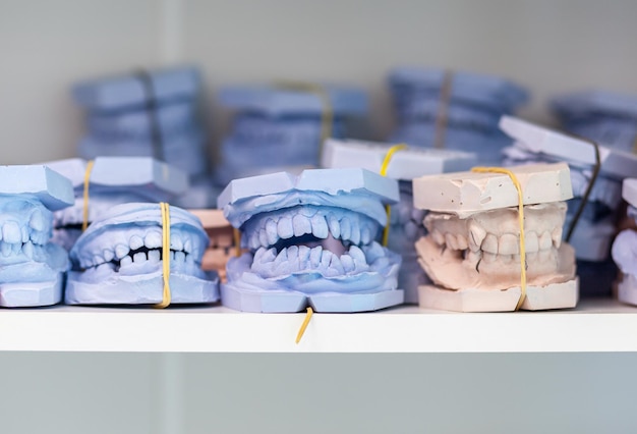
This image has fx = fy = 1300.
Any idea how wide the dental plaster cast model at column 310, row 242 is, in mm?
61

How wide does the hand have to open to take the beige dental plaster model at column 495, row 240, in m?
0.059

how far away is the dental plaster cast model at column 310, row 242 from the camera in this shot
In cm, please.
50.8

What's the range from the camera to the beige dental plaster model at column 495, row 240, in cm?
50.6

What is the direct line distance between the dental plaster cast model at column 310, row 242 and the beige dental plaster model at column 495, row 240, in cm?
7.2

